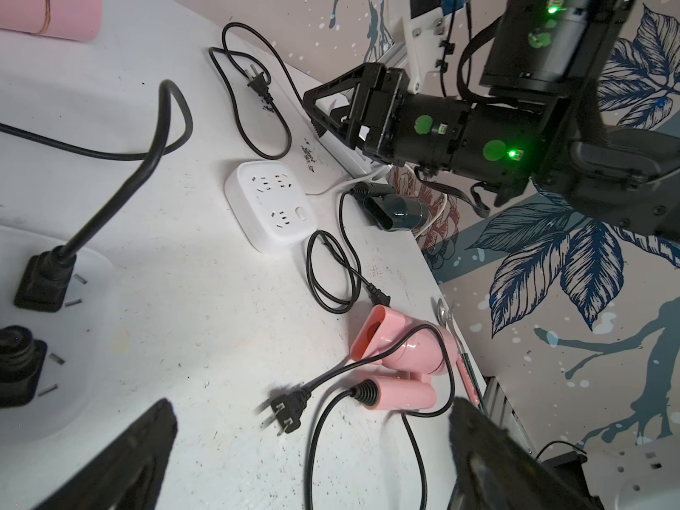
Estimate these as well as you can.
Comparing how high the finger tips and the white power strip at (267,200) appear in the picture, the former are lower.
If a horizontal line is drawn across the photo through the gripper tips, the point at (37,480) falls below it.
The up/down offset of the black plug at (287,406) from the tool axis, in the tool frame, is 13 centimetres down.
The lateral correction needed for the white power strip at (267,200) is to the left.
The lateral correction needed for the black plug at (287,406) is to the left.
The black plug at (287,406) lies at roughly 24 centimetres from the camera.
